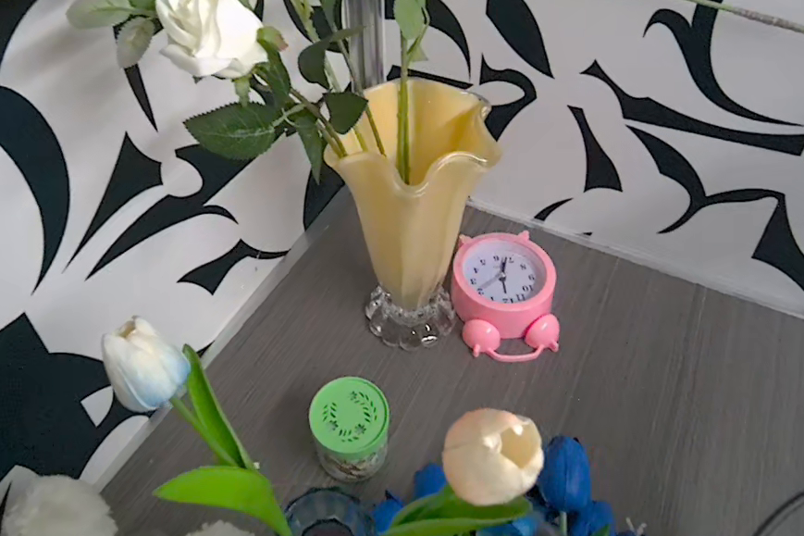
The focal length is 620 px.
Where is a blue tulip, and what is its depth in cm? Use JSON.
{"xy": [562, 481], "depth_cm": 40.5}
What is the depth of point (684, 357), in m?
0.599
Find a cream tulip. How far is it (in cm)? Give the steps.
Pixel: (494, 458)
Edge pixels: (442, 456), (543, 456)
Span in pixels = 543 - 442 = 101 px
Actual span ~ 3.9 cm
Depth = focal length * actual span / span in pixels = 620 * 3.9 / 101 = 23.9 cm
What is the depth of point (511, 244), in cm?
67.4
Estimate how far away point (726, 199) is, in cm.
66.8
